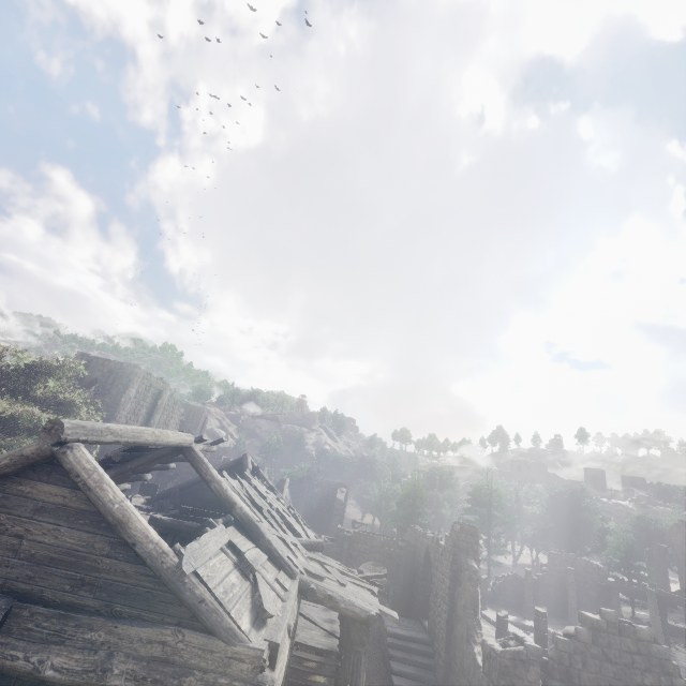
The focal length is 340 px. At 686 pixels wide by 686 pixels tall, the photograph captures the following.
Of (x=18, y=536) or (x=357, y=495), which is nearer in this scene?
(x=18, y=536)

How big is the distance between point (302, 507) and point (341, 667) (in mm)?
31975

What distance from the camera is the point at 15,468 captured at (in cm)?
609

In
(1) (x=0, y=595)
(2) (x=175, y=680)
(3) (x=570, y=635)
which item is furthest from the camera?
(3) (x=570, y=635)

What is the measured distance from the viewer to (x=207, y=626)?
557 cm

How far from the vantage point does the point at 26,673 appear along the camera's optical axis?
5125 millimetres

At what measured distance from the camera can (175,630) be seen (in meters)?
5.53

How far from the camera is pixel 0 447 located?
1620cm

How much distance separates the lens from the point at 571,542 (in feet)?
156

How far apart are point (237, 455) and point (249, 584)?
58.3m

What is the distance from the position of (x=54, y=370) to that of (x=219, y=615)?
67.6ft

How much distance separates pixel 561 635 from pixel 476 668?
3505 mm

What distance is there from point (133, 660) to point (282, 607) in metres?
3.28

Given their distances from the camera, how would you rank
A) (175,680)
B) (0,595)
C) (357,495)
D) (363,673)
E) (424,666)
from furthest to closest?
(357,495) > (424,666) > (363,673) > (0,595) > (175,680)

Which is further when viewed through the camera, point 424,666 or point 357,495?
point 357,495

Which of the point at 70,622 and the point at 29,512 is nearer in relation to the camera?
the point at 70,622

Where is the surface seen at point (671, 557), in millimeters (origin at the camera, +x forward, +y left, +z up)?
(48000, -45975, -30075)

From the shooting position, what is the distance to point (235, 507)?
33.7 ft

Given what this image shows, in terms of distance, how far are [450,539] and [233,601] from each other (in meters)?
14.8

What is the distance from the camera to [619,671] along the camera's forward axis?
456 inches

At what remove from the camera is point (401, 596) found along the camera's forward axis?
76.3ft

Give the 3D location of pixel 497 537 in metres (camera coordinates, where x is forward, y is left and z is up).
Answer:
(37.91, -17.12, -21.50)

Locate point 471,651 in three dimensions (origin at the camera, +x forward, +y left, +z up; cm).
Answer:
(1386, -518, -1245)
